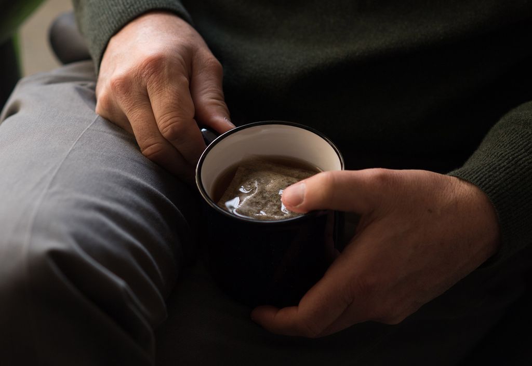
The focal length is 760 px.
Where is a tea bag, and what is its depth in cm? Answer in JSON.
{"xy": [262, 190], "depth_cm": 44.2}
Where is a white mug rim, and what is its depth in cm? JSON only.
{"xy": [241, 128], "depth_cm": 45.9}
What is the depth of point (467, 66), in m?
0.524
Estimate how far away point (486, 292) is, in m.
0.542
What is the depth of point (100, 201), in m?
0.423
